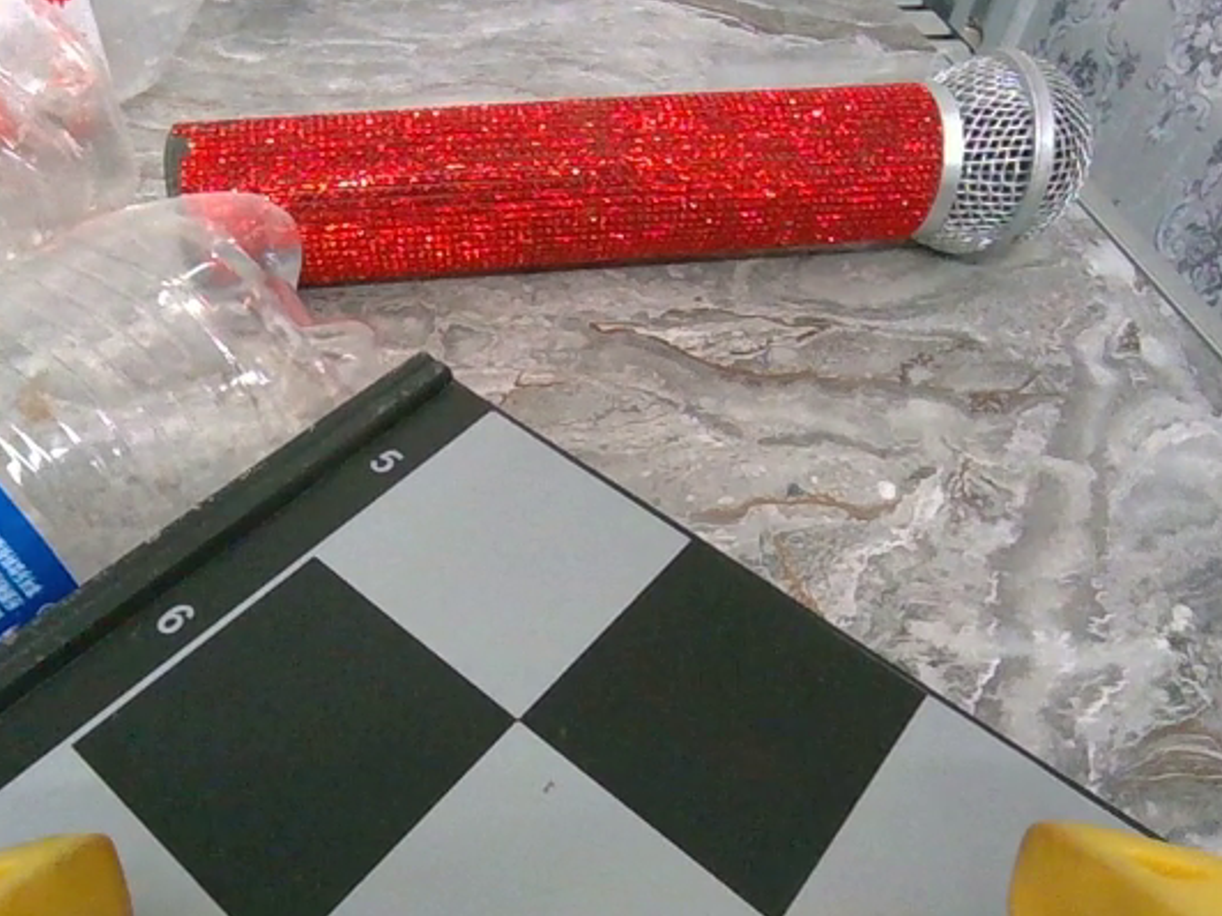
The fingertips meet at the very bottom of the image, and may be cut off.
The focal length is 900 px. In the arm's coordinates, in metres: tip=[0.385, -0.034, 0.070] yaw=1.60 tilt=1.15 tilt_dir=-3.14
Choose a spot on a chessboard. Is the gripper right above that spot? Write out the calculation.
Chessboard: pixel (479, 785)
Going straight down, the gripper lands at: (567, 911)
Error right in the picture ≈ -0.011 m
Error up in the picture ≈ 0.014 m
Picture right, in the arm's axes = (cos(yaw), sin(yaw)) = (cos(1.60), sin(1.60)) = (-0.029, 1.000)
Picture up, in the arm's axes = (-sin(yaw), cos(yaw)) = (-1.000, -0.029)
Move = error right · picture right + error up · picture up = -0.011 · (-0.029, 1.000) + 0.014 · (-1.000, -0.029) = (-0.014, -0.011) m
Target = tip + move = (0.385, -0.034) + (-0.014, -0.011) = (0.371, -0.045) m
Length of the move = √((-0.014)² + (-0.011)²) = 0.018 m
Lined up (within 0.02 m)? 0.018 < 0.02, so yes
